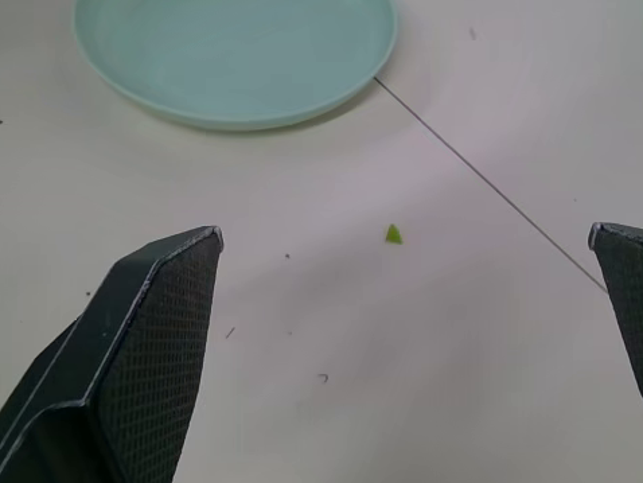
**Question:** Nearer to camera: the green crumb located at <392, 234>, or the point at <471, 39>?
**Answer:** green crumb located at <392, 234>

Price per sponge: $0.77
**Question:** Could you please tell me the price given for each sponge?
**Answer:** The price given is $0.77 per sponge.

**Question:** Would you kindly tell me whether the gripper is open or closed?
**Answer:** The gripper is open, with its two fingers spread apart.

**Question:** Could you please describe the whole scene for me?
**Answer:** A pale, whitish surface is seen between two dark gripper fingers with textured inner faces. A light teal, rounded dish sits at the top, partly out of view, and a thin dark line runs diagonally from near it toward the right. A tiny green triangular piece lies near the middle, with a few small dark specks and marks scattered around.

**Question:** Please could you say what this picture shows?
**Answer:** It shows a robot gripper's view of a pale surface with a small green piece on it and a light teal dish partly in view.

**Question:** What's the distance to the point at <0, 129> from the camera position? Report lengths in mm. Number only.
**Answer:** 283

